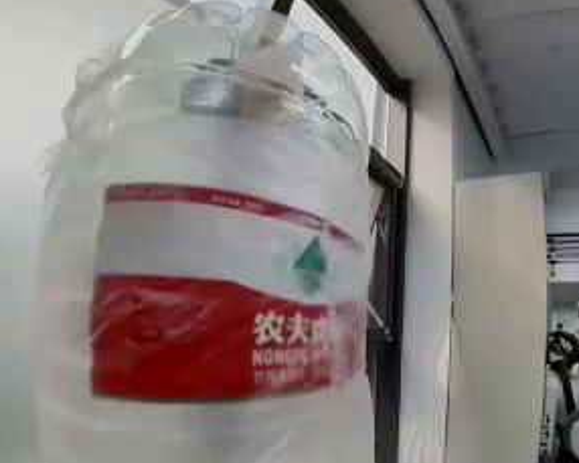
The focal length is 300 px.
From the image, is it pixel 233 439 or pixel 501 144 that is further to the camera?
pixel 501 144

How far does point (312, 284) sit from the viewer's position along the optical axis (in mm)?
173

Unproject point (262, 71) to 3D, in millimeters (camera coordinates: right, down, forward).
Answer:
(-21, -97, 197)

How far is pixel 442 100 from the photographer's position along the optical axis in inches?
60.93

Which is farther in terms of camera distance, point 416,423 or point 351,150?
point 416,423

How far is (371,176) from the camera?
145.5cm

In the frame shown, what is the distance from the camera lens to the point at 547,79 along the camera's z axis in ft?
5.293

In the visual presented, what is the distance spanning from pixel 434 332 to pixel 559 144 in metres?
2.153

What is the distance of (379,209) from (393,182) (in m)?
0.146

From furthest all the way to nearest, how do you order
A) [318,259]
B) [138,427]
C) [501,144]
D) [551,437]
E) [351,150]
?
[501,144] > [551,437] > [351,150] > [318,259] > [138,427]

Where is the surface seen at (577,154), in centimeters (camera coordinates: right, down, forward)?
(220.3, -83.7, 184.5)

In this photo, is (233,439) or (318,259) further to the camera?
(318,259)

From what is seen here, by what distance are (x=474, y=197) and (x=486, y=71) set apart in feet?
3.904

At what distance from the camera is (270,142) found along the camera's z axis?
184 mm

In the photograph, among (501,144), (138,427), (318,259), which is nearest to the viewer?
(138,427)

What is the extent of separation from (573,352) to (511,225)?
66.4 centimetres

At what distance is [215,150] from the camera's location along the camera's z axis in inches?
6.72

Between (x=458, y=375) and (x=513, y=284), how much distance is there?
461mm

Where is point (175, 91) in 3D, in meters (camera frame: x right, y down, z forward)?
(-0.066, -0.079, 0.183)

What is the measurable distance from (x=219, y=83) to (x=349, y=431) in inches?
8.98

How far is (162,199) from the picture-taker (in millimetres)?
158

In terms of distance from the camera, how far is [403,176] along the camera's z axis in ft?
5.041

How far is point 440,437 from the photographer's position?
0.988 metres
